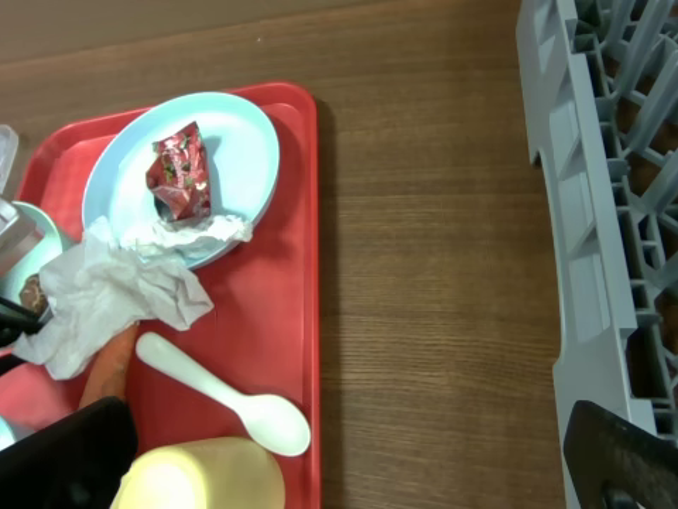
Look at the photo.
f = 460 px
is the camera less than 60 cm away from the spot at pixel <421, 420>
Reply YES or NO. YES
distance from camera to the spot at pixel <382, 246>? Roughly is fine. Approximately 35 cm
depth from camera for the spot at pixel <538, 84>
Roughly is fine. Approximately 32 cm
